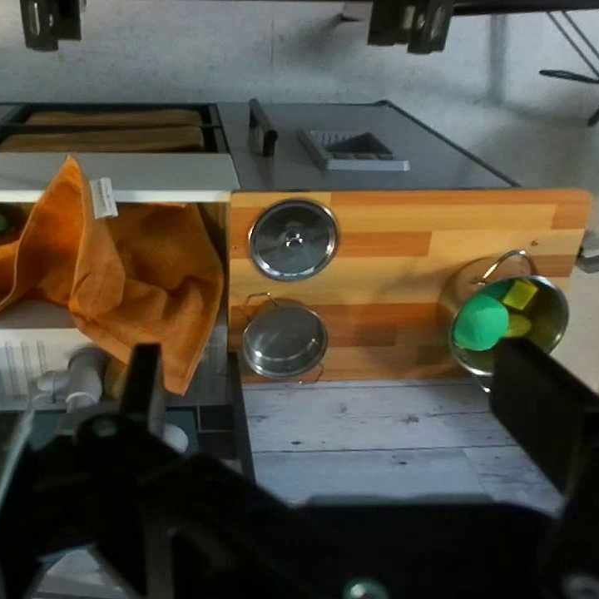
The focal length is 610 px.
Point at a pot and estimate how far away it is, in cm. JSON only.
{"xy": [285, 334], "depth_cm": 70.8}
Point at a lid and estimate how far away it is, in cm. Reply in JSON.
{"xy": [293, 235], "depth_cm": 65.2}
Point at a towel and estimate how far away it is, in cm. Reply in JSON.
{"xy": [126, 267], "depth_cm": 71.5}
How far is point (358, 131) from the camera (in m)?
0.947
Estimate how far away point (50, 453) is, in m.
0.113
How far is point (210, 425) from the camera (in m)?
0.719
